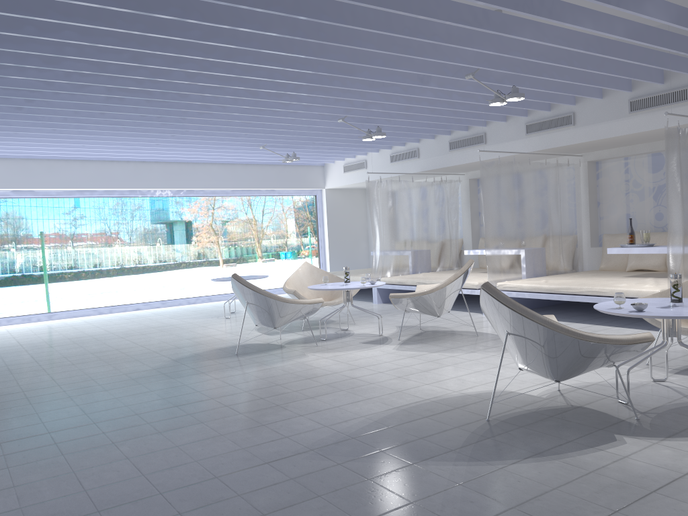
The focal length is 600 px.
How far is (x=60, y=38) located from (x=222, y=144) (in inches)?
187

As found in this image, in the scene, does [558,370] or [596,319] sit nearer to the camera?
[558,370]

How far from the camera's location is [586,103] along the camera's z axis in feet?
23.0

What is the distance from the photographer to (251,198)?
42.1ft

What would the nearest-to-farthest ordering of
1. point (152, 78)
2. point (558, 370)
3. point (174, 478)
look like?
point (174, 478) < point (558, 370) < point (152, 78)

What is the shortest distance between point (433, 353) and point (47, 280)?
818 centimetres

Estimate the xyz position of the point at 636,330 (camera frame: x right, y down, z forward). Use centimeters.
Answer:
(279, 69, 567)

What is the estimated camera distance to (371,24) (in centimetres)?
409

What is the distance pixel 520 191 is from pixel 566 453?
5.19 metres

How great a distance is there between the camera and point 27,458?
3.05m

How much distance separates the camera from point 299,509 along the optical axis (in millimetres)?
2312

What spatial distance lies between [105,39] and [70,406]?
2.53m

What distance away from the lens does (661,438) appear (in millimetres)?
2849

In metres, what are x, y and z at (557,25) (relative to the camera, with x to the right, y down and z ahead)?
(2.19, -2.38, 6.09)

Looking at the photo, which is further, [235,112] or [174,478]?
[235,112]

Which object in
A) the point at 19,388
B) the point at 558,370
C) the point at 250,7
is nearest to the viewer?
the point at 558,370

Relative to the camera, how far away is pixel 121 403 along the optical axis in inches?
159

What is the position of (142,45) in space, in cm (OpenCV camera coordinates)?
(-144, -152, 426)

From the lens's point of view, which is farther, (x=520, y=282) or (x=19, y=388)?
(x=520, y=282)

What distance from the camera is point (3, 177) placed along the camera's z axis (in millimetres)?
8673

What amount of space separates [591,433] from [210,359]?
342 cm

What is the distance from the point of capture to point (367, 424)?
3295 millimetres

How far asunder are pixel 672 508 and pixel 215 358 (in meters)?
4.04
